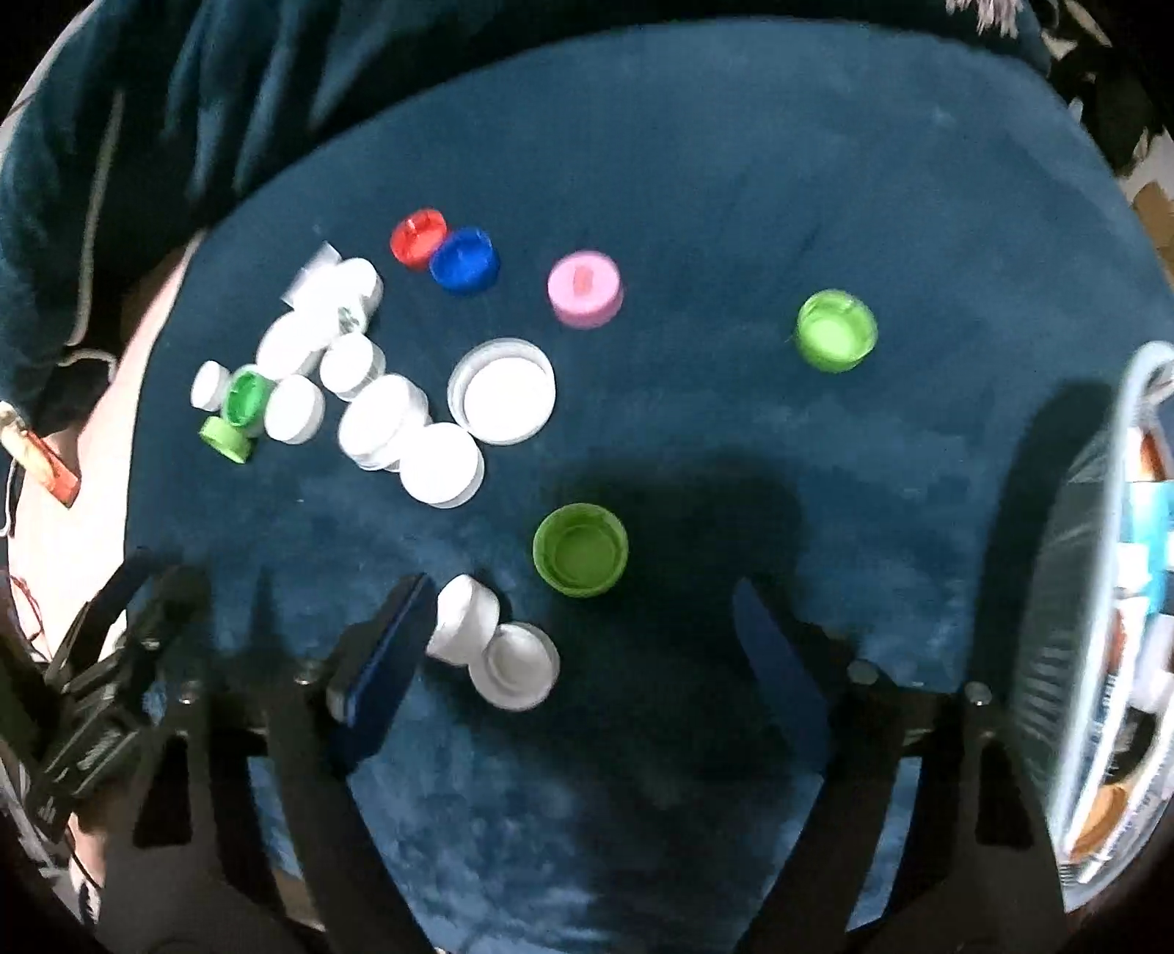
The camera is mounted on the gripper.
If we want the lone green cap near (837, 330) and the pink cap near (585, 287) less likely to touch, which way should the lone green cap near (837, 330) be nudged sideways in the picture, left or right?
Answer: Right.
The lone green cap near (837, 330) sits toward which compass direction, west or east, if this photo was taken with the camera level and looking south?
Answer: West.
